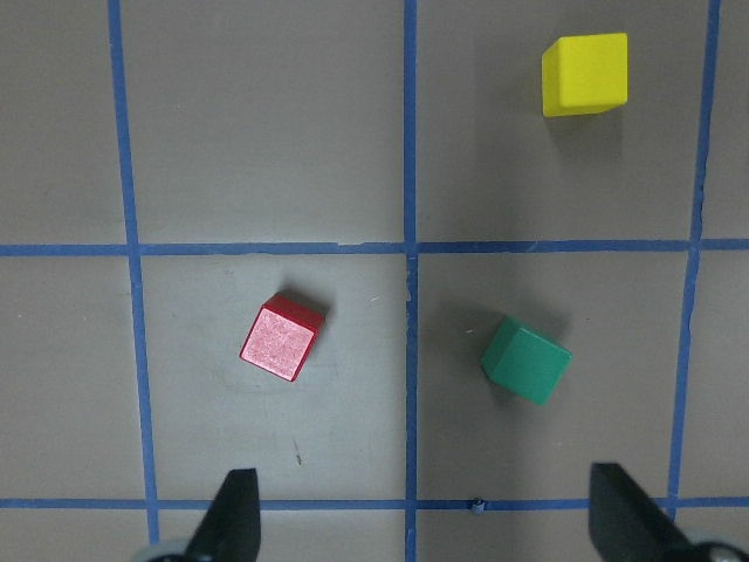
### If someone pokes the right side of the red block @ (284, 330) from the camera's perspective, does it slide closer or farther with respect to the green cube @ (523, 362)?
farther

### Which direction, left or right, in the image should the yellow cube @ (583, 67) be carried to place it onto the red block @ (284, 330)?
left

### Suppose the picture were reflected as in a mirror. Where would the yellow cube @ (583, 67) sit relative to the gripper, right or left?
left

### Sliding the camera sideways to get the green cube @ (523, 362) out of the shot quickest, which way should it move, left or right?
left

